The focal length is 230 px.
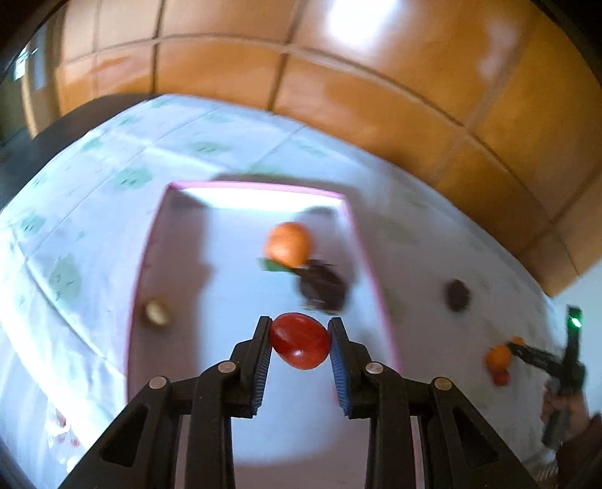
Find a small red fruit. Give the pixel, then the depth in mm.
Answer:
(300, 341), 98 mm

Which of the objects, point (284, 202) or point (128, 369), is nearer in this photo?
point (128, 369)

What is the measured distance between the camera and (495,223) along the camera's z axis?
420mm

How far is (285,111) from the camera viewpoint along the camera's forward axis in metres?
0.417

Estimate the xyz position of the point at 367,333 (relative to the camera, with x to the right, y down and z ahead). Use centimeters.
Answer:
(5.9, 6.2, 18.8)

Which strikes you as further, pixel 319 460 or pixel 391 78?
pixel 391 78

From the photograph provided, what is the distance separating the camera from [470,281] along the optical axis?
30.1cm

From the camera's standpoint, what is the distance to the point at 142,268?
0.472ft

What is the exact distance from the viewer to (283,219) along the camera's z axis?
24.1 centimetres

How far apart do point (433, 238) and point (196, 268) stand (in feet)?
1.083

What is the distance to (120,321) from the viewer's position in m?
0.140

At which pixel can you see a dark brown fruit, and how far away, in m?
(323, 290), 0.169 m

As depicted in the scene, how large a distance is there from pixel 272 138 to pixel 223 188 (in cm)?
18.1

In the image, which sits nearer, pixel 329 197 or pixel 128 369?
pixel 128 369

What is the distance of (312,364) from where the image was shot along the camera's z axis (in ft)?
0.328

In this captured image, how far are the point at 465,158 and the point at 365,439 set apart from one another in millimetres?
512

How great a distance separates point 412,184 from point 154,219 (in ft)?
1.427

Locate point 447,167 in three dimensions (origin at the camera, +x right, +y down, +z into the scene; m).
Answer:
(0.317, -0.201, 0.389)

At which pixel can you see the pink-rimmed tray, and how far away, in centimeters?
[260, 185], 22.6 centimeters

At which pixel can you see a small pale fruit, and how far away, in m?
(156,313), 0.133 m

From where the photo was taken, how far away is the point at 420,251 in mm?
289
